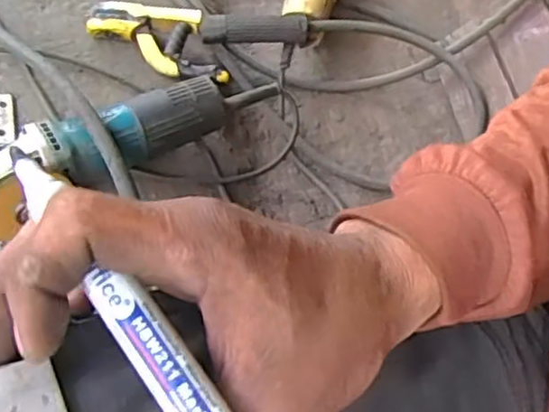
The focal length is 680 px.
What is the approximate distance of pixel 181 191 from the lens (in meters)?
0.691

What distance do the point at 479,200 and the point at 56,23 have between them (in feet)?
2.135

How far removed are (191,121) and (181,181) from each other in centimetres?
6.1

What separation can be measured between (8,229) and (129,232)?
45.0cm

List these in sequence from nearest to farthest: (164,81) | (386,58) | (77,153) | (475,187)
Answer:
(475,187) < (77,153) < (164,81) < (386,58)

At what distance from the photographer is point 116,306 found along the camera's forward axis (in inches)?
7.78

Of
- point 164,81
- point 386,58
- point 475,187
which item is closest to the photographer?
point 475,187

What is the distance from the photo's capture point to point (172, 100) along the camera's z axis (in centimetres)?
65.8

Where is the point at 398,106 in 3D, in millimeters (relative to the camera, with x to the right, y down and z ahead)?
(155, -125, 846)

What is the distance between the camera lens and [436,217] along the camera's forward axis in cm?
25.9

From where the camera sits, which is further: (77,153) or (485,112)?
(485,112)

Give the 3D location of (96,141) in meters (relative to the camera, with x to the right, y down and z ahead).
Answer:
(-0.164, -0.059, 0.621)

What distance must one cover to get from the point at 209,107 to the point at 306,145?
14.9 cm

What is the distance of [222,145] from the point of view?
0.741 metres

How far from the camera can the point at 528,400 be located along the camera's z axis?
285 mm

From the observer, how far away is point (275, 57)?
2.825 ft

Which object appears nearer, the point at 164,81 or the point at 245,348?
the point at 245,348

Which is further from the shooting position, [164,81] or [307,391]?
[164,81]

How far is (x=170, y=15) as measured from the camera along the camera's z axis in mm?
773

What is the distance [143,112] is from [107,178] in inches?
2.86

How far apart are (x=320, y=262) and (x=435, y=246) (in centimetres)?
5.1

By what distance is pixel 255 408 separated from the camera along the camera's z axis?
20.3 cm

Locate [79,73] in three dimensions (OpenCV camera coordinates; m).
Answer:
(-0.217, -0.147, 0.751)
